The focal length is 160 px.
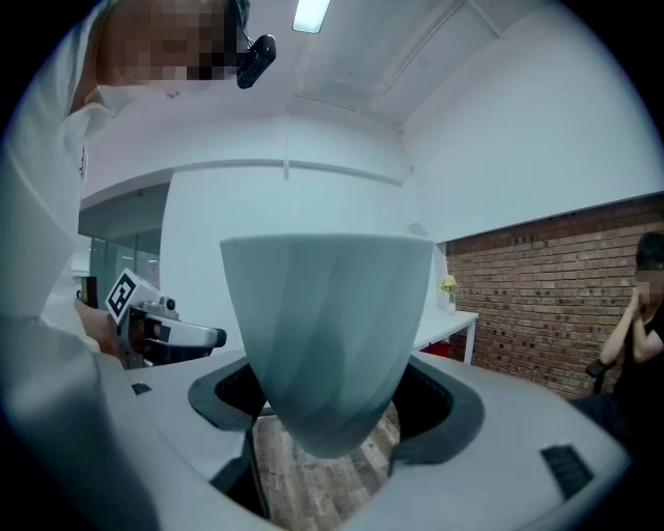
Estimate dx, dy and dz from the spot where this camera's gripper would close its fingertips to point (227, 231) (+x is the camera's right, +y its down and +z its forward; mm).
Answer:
(-764, -317, 914)

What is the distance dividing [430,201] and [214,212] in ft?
6.504

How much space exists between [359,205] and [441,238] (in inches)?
34.14

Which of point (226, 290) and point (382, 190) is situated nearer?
point (226, 290)

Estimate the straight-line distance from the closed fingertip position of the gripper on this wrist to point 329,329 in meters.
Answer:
0.060

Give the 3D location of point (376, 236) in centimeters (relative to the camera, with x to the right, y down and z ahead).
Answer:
(1.5, -1.0, 5.1)

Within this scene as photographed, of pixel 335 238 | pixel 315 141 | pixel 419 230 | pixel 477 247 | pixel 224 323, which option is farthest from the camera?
pixel 419 230

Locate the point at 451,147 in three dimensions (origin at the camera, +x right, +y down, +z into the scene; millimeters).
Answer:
(1117, -1119, 1035)

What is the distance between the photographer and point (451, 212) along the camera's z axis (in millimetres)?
1197

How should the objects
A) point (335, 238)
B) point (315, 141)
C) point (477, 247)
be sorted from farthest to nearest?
point (315, 141) > point (477, 247) > point (335, 238)

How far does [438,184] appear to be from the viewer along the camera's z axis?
127.6 cm

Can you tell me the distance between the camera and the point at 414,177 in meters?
1.436

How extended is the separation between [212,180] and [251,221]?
1.686ft

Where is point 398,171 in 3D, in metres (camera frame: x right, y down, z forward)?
(0.732, -1.051, 1.487)

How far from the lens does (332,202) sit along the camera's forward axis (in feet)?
4.241

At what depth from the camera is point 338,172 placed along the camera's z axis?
1334 millimetres

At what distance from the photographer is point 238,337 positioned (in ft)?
3.214

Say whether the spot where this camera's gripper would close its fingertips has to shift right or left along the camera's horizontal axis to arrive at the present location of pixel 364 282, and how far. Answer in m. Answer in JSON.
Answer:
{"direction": "right", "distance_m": 0.018}

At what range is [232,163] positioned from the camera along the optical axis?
104.3 cm

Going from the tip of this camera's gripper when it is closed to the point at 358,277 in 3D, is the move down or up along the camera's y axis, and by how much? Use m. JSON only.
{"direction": "up", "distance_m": 0.050}

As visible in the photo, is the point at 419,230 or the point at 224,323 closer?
the point at 224,323

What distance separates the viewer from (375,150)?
1.425 meters

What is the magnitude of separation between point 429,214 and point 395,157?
2.495 ft

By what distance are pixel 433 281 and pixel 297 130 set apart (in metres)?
1.998

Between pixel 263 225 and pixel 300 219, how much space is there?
292 mm

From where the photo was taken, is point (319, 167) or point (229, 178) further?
point (319, 167)

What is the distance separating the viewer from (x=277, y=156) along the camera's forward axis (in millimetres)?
1129
